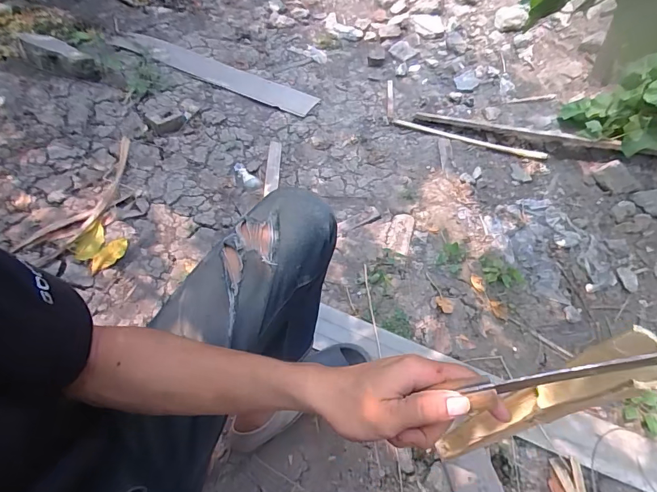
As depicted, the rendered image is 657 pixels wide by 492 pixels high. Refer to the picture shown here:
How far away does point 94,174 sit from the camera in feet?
3.670

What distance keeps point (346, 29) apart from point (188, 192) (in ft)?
3.181

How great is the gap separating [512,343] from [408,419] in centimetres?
79.7

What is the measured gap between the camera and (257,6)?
5.509 ft

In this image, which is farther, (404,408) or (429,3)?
(429,3)

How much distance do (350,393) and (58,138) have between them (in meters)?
1.243

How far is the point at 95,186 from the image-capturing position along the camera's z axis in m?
1.093

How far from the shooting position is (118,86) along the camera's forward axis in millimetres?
1325

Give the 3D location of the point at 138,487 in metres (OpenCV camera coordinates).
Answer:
(-0.203, 0.257, 0.429)

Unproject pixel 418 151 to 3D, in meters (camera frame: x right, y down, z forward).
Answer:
(0.293, -0.307, 1.310)

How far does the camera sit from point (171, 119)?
1253 mm

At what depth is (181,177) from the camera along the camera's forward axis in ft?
3.817

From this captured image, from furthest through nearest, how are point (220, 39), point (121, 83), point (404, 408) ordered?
point (220, 39)
point (121, 83)
point (404, 408)

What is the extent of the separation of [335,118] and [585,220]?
82.9 cm

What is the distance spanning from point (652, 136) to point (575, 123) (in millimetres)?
220

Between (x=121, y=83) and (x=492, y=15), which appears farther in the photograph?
(x=492, y=15)

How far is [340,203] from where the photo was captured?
3.842 feet

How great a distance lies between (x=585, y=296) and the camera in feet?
3.427

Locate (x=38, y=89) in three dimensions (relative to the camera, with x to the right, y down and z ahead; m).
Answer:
(-0.914, -0.492, 1.269)

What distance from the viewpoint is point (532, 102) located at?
1.415 m

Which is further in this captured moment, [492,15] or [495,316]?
[492,15]

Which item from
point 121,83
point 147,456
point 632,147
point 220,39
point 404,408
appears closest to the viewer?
point 404,408

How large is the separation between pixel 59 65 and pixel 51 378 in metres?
1.379
